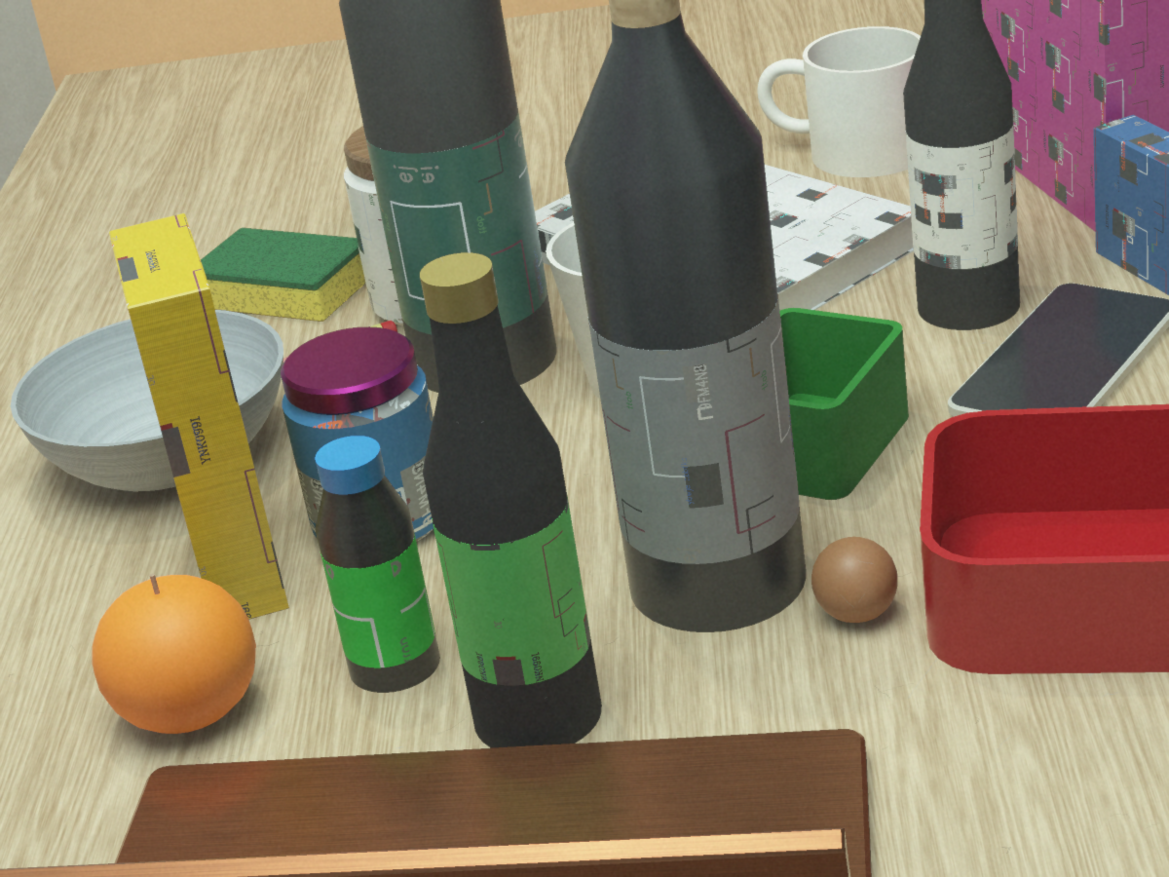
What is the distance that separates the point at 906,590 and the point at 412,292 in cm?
36.2

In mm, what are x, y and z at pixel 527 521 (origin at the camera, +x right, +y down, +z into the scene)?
(-24, 35, 931)

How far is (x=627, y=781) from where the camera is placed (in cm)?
94.7

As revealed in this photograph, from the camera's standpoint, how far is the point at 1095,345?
4.007 feet

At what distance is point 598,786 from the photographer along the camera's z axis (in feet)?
3.106

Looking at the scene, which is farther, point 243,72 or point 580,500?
point 243,72

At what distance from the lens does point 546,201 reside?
1.509 meters

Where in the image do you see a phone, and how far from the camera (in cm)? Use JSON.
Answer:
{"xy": [1066, 352], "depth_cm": 121.9}

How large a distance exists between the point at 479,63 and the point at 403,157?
68 mm

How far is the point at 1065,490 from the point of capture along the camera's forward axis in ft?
3.570

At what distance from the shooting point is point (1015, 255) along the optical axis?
4.153ft

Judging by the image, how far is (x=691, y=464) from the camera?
39.54 inches

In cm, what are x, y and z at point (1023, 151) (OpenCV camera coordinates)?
(28.6, -18.7, 142.8)

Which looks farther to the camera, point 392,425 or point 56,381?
point 56,381

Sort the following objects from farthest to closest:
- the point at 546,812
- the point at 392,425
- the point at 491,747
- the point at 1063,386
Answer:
the point at 1063,386 > the point at 392,425 > the point at 491,747 > the point at 546,812

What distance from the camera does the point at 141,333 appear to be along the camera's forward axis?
1.027 m

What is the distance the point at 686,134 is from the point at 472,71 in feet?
0.940

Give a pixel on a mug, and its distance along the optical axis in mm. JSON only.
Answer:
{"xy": [850, 101], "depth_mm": 1446}

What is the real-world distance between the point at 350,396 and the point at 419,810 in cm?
24.1
